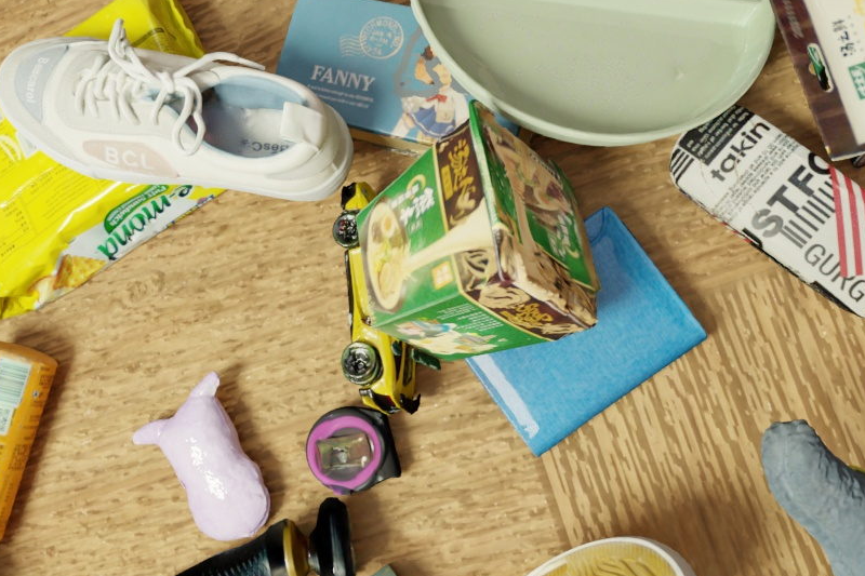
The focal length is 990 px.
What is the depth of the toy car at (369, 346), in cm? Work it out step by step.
Edges: (366, 183), (383, 413)
Physical span ≈ 14.8 cm
Apparent span = √((383 - 366)² + (413 - 183)²) = 231 px
Depth = focal length × physical span / apparent span = 990 × 14.8 / 231 = 63.4 cm
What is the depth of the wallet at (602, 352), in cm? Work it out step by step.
Edges: (490, 396), (661, 272)
Physical span ≈ 13.3 cm
Apparent span = √((661 - 490)² + (396 - 272)²) = 211 px
Depth = focal length × physical span / apparent span = 990 × 13.3 / 211 = 62.4 cm
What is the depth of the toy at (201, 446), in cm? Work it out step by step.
Edges: (176, 410), (263, 526)
Physical span ≈ 9.8 cm
Apparent span = √((263 - 176)² + (526 - 410)²) = 145 px
Depth = focal length × physical span / apparent span = 990 × 9.8 / 145 = 66.9 cm
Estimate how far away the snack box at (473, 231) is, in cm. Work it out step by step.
Edges: (473, 104), (473, 355)
Physical span ≈ 14.7 cm
Apparent span = 355 - 104 = 251 px
Depth = focal length × physical span / apparent span = 990 × 14.7 / 251 = 58.0 cm
